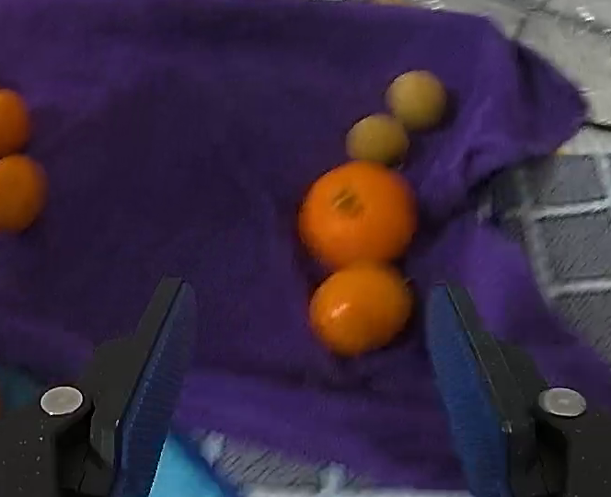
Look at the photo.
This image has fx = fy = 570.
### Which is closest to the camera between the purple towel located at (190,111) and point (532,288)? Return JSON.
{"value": "point (532,288)"}

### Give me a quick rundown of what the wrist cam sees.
A purple cloth is spread out with orange citrus-like fruits and two small yellowish-brown items on it. Two of the orange fruits are at the left edge, and the rest of the items sit in a line right of centre. The gripper's two blue-padded fingers are open at the bottom of the view.

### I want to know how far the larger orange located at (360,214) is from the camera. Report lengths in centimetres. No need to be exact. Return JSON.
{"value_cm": 20}

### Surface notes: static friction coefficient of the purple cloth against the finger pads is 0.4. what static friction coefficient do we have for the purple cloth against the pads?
0.4

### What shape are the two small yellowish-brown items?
They are both roughly round, like little balls.

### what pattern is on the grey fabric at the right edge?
checks made by pale lines

